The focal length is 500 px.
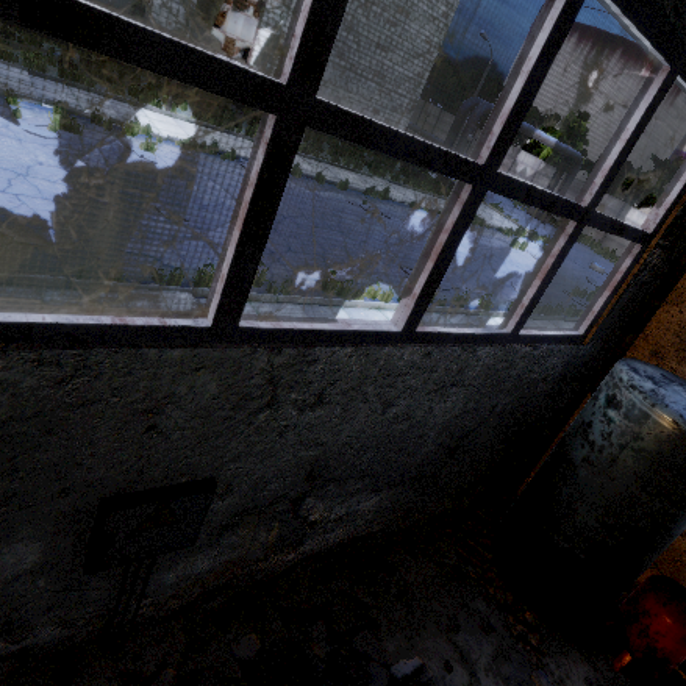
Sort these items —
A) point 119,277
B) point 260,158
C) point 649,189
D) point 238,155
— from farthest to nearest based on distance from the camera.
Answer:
point 649,189, point 238,155, point 119,277, point 260,158

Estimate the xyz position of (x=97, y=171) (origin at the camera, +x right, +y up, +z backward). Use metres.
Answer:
(-5.17, 3.71, -11.34)

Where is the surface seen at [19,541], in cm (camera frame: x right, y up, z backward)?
(-163, -101, -281)

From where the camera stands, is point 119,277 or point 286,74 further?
point 119,277

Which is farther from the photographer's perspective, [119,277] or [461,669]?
[119,277]

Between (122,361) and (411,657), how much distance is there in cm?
371

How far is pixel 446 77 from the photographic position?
55.6 m

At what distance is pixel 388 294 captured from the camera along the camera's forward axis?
11077mm

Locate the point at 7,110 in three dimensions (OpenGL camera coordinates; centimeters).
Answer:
(-753, 531, -1223)

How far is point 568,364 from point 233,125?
18.3 m

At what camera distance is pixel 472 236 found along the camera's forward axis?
834 inches

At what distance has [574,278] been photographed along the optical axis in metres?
22.3

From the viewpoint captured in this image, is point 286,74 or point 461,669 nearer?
point 286,74

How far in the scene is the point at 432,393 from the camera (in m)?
4.03

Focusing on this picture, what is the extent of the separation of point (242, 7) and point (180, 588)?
30.3 metres

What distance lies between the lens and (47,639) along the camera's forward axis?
11.3ft

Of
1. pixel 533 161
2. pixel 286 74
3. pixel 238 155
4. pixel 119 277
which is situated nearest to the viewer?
pixel 286 74

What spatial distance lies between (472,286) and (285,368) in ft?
42.0

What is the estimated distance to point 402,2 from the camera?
25.7m

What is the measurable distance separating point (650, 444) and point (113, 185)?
1097 centimetres

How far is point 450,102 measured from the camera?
2233 inches

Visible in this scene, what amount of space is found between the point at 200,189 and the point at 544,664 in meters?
12.0

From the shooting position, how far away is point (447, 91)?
5533cm
